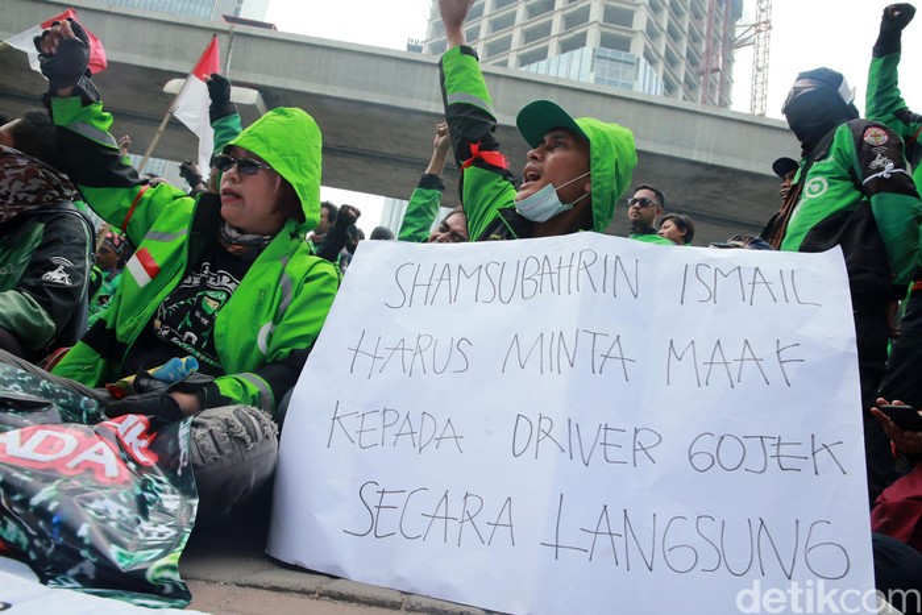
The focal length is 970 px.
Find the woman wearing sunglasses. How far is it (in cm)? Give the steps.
Location: (202, 278)
Edge pixels: (79, 25), (257, 487)
Span in the image = √((257 − 79)² + (487 − 25)²) = 495 px
Actual span ≈ 116.9 cm
Distance from the camera = focal length × actual span / span in the image = 970 × 116.9 / 495 = 229.1 cm
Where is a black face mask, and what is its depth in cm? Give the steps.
Location: (815, 115)
Edge pixels: (792, 129), (840, 99)
Span in the image = √((840 − 792)² + (129 − 99)²) = 57 px
Actual span ≈ 16.2 cm
Distance from the camera = focal length × actual span / span in the image = 970 × 16.2 / 57 = 275.7 cm
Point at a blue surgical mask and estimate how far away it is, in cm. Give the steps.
Location: (545, 203)
Edge pixels: (519, 212), (588, 174)
Span in the image = √((588 − 519)² + (212 − 174)²) = 79 px
Actual span ≈ 19.5 cm
Distance from the camera = focal length × actual span / span in the image = 970 × 19.5 / 79 = 239.4 cm
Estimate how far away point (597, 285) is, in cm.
186.6
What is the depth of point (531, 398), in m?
1.766
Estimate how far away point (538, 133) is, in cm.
257.9
